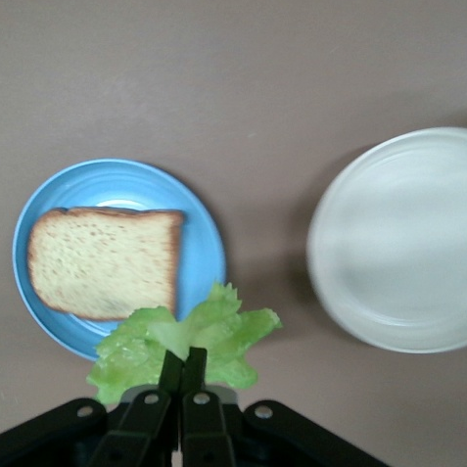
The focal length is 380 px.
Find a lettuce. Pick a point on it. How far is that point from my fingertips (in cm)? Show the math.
Where the fingertips would meet: at (188, 371), depth ≈ 16.4 cm
Lettuce: at (130, 354), depth ≈ 17.2 cm
Forward = object depth - fingertip depth = 17.2 - 16.4 = 0.8 cm
Right of the fingertips ≈ -2.7 cm
Down from the fingertips ≈ -0.5 cm
Total distance = √(forward² + right² + down²) = √(0.8² + (-2.7)² + (-0.5)²) = 2.9 cm
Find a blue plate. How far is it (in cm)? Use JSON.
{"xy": [105, 182], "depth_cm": 35.3}
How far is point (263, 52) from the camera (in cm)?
32.9
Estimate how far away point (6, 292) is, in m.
0.40
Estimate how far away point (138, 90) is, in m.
0.34
